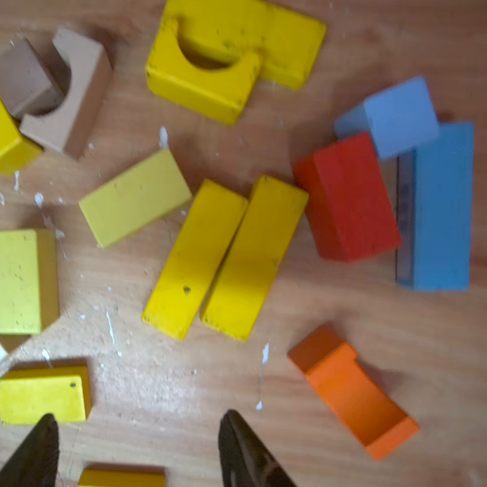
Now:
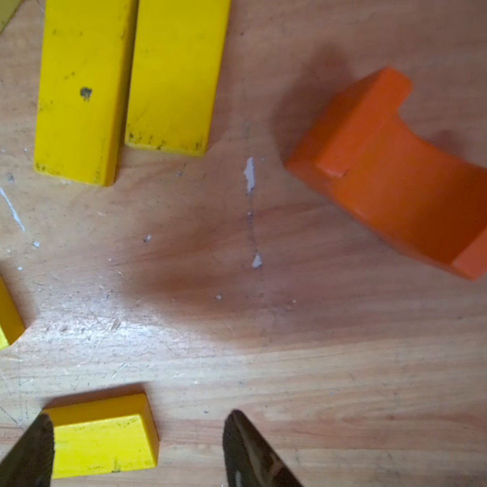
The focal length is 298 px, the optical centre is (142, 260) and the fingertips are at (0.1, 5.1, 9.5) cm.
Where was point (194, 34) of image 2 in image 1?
[254, 283]
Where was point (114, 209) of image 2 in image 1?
[177, 347]
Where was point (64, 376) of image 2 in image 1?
[109, 448]
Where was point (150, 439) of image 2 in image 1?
out of view
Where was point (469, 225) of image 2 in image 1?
[377, 429]
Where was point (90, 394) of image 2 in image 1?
[124, 467]
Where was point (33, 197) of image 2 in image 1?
[127, 324]
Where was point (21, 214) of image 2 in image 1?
[115, 332]
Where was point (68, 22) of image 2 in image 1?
[186, 251]
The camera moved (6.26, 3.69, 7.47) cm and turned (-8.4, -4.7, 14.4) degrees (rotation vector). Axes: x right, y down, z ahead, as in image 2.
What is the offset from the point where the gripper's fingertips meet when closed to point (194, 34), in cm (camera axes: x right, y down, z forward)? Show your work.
Same point in image 1: (254, 283)
Lens distortion: small, but non-square pixels can throw off triangulation
Estimated depth ≈ 9.9 cm
Right of the camera ≈ 1.7 cm
Down from the camera ≈ -7.0 cm
Offset = (right, down, depth) - fingertips = (1.7, -7.0, 9.9) - (0.1, 5.1, 9.5) = (1.6, -12.1, 0.4) cm
Between the fingers? no
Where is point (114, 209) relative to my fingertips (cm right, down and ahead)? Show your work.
Same point in image 1: (177, 347)
Lens distortion: small
Corrected for the turn = (177, 347) rotated by (8.4, 4.7, -14.4) degrees = (215, 288)
Disparity in x = 215 - 114 = 101 px
Pixels from centre = 215 - 142 = 73 px
Depth = (focal length × move right - pixels from centre × move ahead) / disparity = (298 × 6.26 - 73 × 7.47) / 101 = (1865.48 - 545.31) / 101 = 1320.17 / 101 = 13.1 cm
Right of the camera ≈ -1.3 cm
Down from the camera ≈ -2.1 cm
Offset = (right, down, depth) - fingertips = (-1.3, -2.1, 13.1) - (0.1, 5.1, 9.5) = (-1.4, -7.2, 3.6) cm
Between the fingers? no
